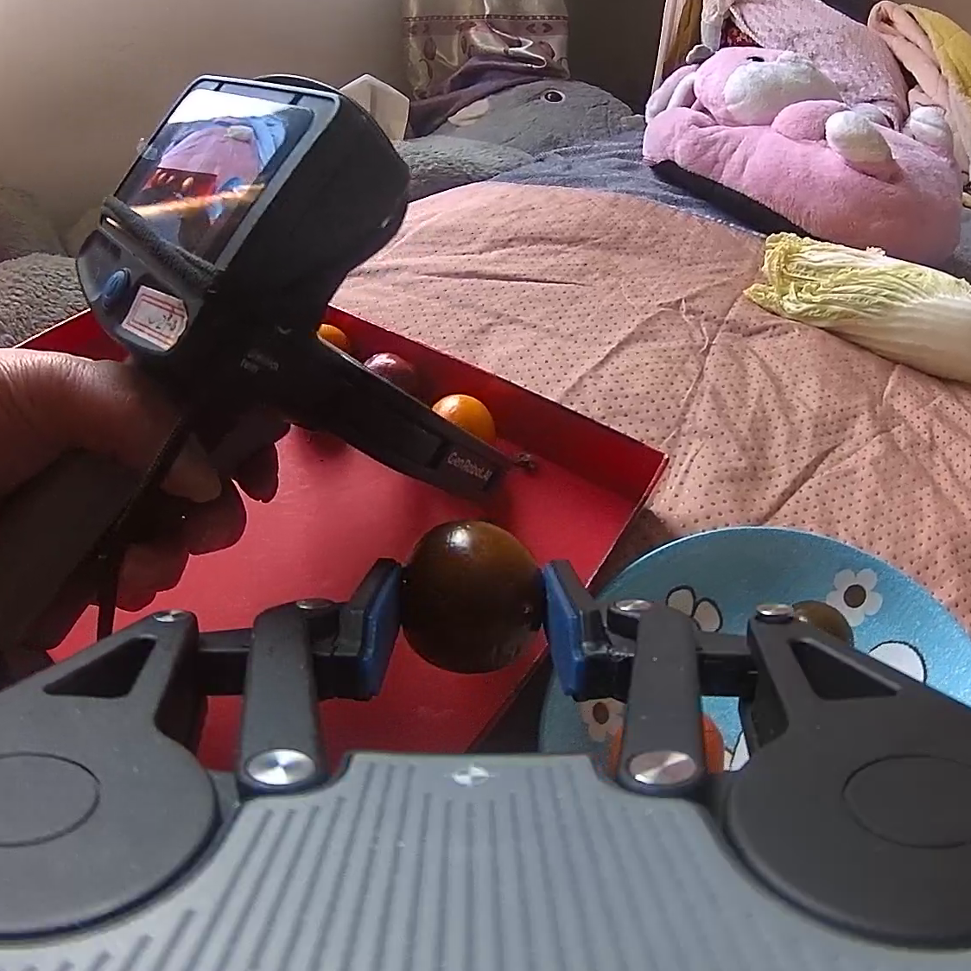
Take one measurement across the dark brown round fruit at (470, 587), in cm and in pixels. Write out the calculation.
True span ≈ 3.4 cm
Opposite edges: (468, 520), (474, 673)
Apparent span = √((474 − 468)² + (673 − 520)²) = 153 px
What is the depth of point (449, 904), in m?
0.039
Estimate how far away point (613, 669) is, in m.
0.095
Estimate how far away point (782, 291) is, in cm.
46.6
